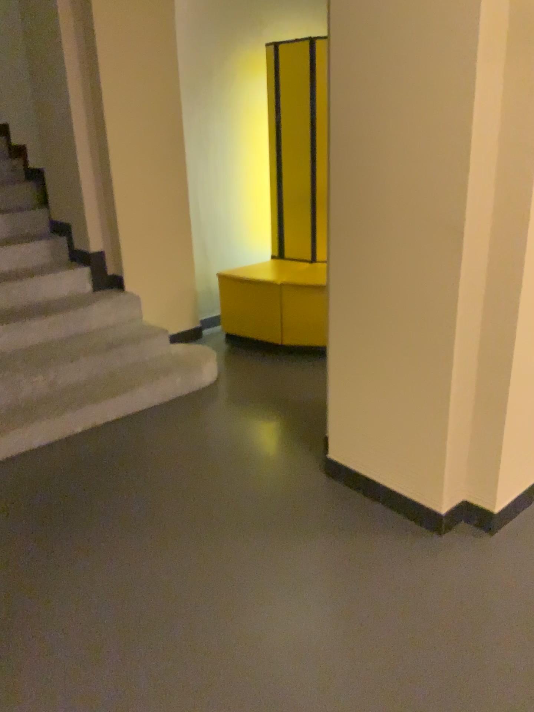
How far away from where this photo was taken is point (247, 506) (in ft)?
7.73

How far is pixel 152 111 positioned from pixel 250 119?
84 centimetres

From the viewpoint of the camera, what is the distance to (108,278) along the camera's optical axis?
3881 mm

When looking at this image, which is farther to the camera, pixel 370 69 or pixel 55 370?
pixel 55 370

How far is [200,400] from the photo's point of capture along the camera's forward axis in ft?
10.8

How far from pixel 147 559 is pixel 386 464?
0.94m

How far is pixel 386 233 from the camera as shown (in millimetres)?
2000

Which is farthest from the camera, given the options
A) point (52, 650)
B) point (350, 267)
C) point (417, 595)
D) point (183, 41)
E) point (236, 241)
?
point (236, 241)

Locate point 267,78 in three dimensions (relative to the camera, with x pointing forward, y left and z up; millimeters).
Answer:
(4043, -8, 1835)

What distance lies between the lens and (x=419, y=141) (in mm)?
1808

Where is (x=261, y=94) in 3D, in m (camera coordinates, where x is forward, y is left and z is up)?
(4.14, 0.03, 1.76)

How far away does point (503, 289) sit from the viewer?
6.24ft

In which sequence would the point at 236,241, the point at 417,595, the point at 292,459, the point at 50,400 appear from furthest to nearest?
the point at 236,241 > the point at 50,400 > the point at 292,459 > the point at 417,595

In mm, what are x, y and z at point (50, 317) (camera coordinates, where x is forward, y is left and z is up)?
(3498, 1267, 183)

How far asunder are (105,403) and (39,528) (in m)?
0.90

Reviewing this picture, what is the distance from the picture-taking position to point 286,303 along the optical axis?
3830mm

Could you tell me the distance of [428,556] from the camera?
2.04 meters

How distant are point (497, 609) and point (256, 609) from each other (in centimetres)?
74

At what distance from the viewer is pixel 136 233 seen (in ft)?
12.5

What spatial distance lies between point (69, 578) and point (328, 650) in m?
0.90

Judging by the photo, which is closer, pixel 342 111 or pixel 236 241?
pixel 342 111

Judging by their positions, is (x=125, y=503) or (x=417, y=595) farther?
(x=125, y=503)

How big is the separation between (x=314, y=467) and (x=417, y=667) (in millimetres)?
1056
